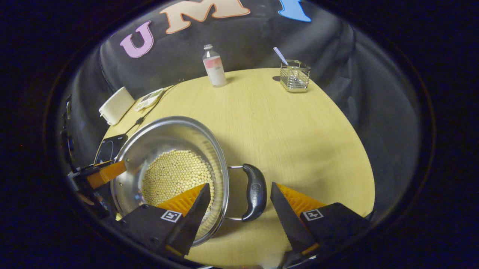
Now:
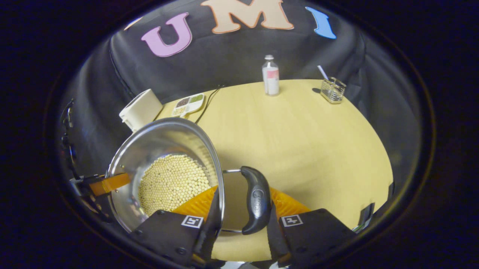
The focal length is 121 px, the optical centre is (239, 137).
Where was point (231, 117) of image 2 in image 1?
[168, 111]
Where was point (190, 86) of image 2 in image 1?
[157, 82]
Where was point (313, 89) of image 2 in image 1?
[273, 77]
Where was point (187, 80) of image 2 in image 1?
[154, 77]
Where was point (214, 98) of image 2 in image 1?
[169, 93]
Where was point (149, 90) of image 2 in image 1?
[123, 88]
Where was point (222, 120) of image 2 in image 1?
[161, 113]
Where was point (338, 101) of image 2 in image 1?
[301, 89]
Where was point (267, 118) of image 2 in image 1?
[194, 111]
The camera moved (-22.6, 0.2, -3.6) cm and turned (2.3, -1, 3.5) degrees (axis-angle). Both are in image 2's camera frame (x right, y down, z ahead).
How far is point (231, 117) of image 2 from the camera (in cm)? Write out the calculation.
Match in image 1: (168, 111)
Lens distortion: too large to triangulate
Depth by eye ≈ 41.8 cm
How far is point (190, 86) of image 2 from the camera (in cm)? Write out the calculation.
Match in image 1: (157, 82)
Lens distortion: too large to triangulate
Depth by eye ≈ 57.8 cm
